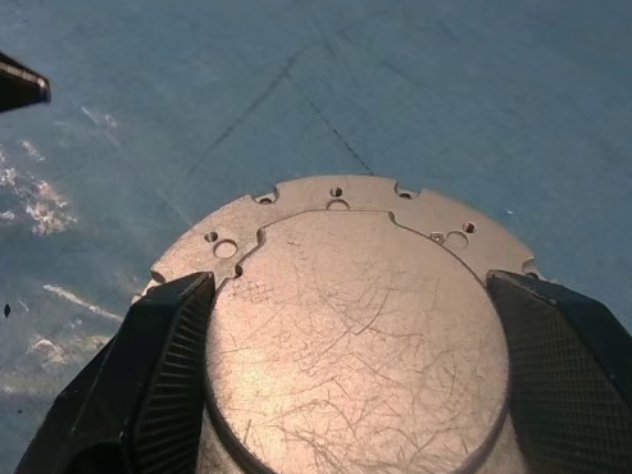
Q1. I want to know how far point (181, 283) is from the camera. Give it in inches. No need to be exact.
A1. 4

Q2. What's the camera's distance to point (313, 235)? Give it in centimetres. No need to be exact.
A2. 11

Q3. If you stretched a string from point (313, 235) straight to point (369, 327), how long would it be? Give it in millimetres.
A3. 24

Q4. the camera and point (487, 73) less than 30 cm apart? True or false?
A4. true

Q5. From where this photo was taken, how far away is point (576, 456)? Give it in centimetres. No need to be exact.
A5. 7

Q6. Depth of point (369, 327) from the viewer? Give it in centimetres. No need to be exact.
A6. 9

